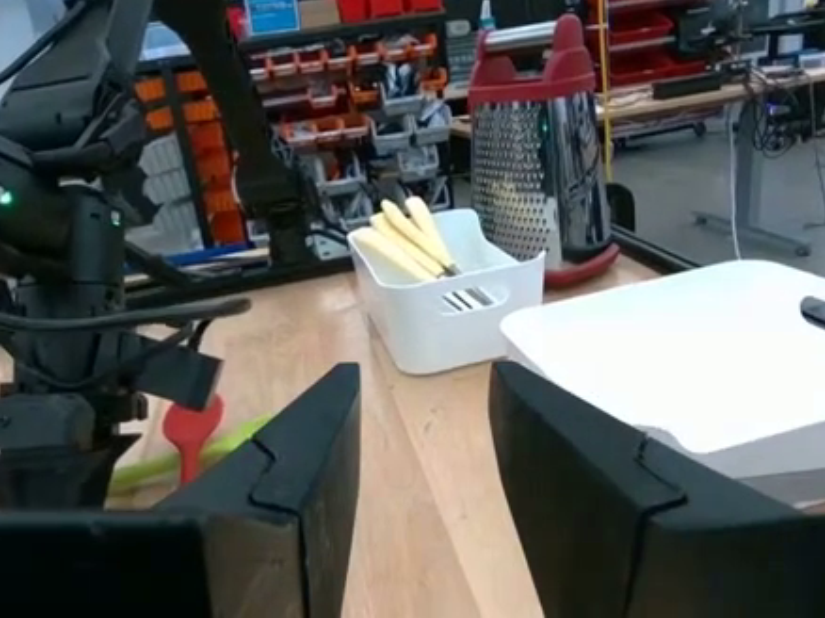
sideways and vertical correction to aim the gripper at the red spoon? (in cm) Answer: left: 13.6 centimeters, down: 18.8 centimeters
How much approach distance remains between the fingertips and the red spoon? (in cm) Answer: 27.2 centimeters
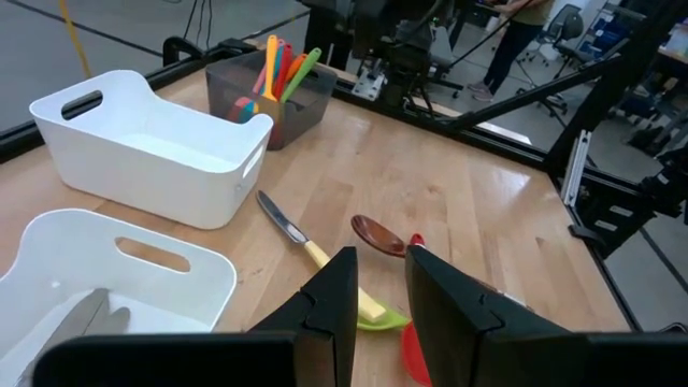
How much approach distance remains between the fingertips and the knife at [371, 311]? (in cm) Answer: 15.5 centimeters
